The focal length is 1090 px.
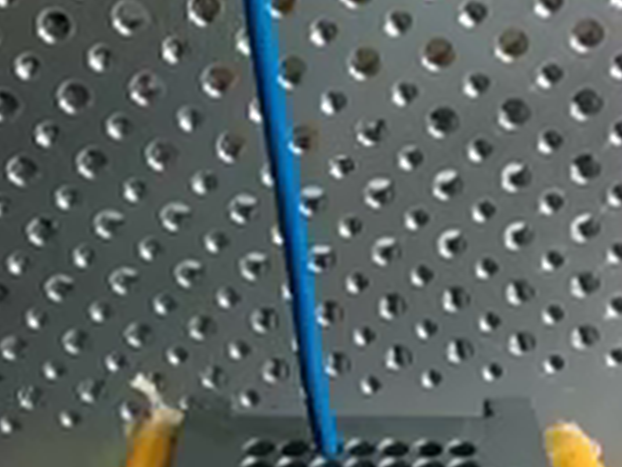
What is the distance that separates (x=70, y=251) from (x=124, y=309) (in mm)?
25

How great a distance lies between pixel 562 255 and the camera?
329mm

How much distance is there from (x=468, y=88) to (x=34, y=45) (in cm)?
11.8

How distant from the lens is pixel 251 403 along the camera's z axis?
35.9 cm

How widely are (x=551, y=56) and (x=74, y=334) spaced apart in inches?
6.67

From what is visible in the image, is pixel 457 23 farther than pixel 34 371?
No

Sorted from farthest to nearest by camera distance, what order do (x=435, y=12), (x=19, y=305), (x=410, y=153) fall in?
(x=19, y=305) > (x=410, y=153) > (x=435, y=12)

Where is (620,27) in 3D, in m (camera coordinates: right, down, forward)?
(0.083, -0.055, 0.294)

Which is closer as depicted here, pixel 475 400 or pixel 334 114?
pixel 334 114

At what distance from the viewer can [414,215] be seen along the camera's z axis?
32.7cm

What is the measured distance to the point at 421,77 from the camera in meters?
0.301

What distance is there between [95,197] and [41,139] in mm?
22

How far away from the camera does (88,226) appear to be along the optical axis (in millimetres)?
325

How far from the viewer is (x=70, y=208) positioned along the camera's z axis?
0.322m

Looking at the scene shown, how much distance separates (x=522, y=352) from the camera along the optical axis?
348 millimetres

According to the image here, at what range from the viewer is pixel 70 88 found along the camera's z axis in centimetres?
30.6

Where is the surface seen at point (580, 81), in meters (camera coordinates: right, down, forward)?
(0.074, -0.042, 0.301)

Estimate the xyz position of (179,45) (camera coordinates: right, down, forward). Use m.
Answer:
(-0.036, -0.051, 0.300)

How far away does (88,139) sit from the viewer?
1.020 feet

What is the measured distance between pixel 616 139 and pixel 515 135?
29 mm

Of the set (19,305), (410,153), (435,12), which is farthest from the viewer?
(19,305)

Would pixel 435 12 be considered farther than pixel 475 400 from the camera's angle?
No

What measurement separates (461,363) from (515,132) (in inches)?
3.24
